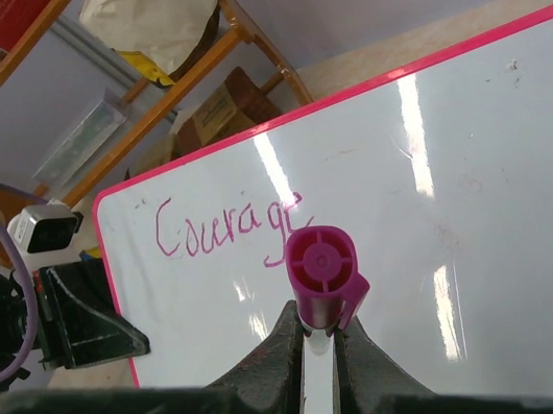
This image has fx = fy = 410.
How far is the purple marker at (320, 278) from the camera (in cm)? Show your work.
True span ≈ 1.2 cm
Endpoints: (292, 287), (357, 267)
Apparent span = sqrt((357 - 292)^2 + (287 - 267)^2) = 68 px
Distance from the camera = focal length * true span / apparent span = 410 * 1.2 / 68 = 7.2 cm
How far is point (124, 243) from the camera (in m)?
0.36
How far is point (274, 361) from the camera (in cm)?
9.2
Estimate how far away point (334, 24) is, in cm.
59.7
